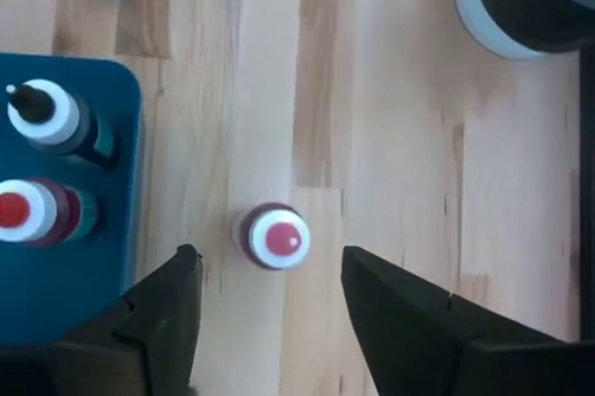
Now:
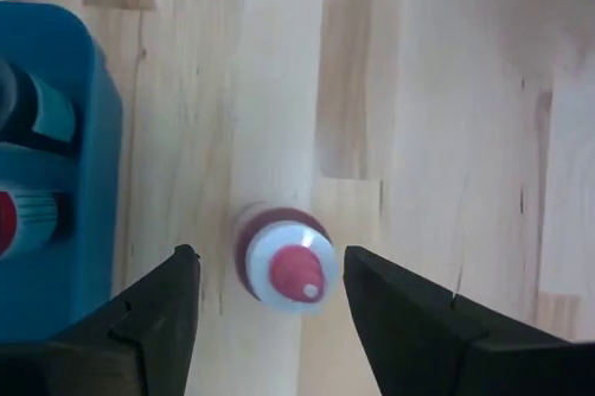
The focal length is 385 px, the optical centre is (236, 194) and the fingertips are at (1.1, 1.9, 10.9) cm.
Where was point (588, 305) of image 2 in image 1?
[496, 283]
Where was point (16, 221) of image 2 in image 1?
[79, 213]
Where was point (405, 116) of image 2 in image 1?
[359, 139]
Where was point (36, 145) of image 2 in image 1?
[93, 159]
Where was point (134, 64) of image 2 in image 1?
[154, 98]
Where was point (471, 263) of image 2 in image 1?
[410, 251]
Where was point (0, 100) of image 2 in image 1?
[79, 127]
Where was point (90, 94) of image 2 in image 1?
[136, 125]
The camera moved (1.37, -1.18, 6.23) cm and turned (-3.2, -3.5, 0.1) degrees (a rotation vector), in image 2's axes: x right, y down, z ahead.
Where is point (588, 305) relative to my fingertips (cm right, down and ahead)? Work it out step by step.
In image 1: (496, 283)
Lens distortion: small
Without the rotation = (496, 283) rotated by (3.2, 3.5, -0.1) degrees = (529, 264)
Parallax in x = 529 − 588 = -59 px
Pixels from centre = 529 − 236 = 293 px
Depth = (focal length × move right − pixels from centre × move ahead) / parallax = (385 × 1.37 − 293 × 6.23) / (-59) = (527.45 − 1825.39) / (-59) = -1297.94 / (-59) = 22.0 cm
Right of the camera ≈ 20.4 cm
Down from the camera ≈ 6.4 cm
Offset = (right, down, depth) − fingertips = (20.4, 6.4, 22.0) − (1.1, 1.9, 10.9) = (19.3, 4.5, 11.1) cm
Between the fingers? no
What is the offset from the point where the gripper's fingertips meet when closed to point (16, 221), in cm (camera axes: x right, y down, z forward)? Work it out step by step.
In image 1: (79, 213)
Lens distortion: small
Without the rotation = (79, 213) rotated by (3.2, 3.5, -0.1) degrees = (106, 192)
Parallax in x = 106 − 16 = 90 px
Pixels from centre = 106 − 236 = -130 px
Depth = (focal length × move right − pixels from centre × move ahead) / parallax = (385 × 1.37 − (-130) × 6.23) / 90 = (527.45 − (-809.9)) / 90 = 1337.35 / 90 = 14.9 cm
Right of the camera = (x − centre x) × depth / focal length = (16 − 236) × 14.9 / 385 = -8.5 cm
Down from the camera = (y − centre y) × depth / focal length = (221 − 194) × 14.9 / 385 = 1.0 cm
Offset = (right, down, depth) − fingertips = (-8.5, 1.0, 14.9) − (1.1, 1.9, 10.9) = (-9.6, -0.9, 4.0) cm
Between the fingers? no
